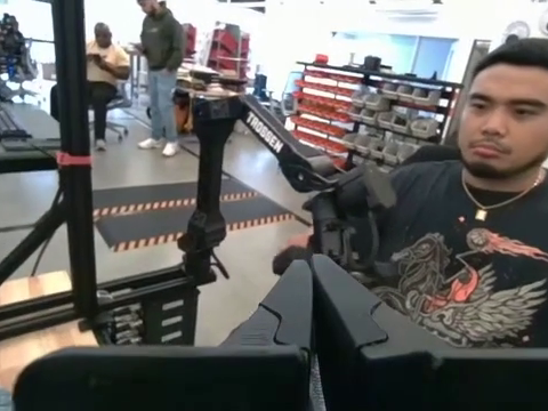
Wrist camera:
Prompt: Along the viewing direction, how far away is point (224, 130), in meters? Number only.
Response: 0.70

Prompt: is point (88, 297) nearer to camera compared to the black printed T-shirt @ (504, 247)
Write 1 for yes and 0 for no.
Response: 0

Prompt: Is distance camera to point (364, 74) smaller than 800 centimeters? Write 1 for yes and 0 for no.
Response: 1

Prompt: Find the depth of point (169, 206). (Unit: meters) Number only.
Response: 2.97

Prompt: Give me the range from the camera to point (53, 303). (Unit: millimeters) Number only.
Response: 699

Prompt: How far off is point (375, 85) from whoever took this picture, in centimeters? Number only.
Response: 355

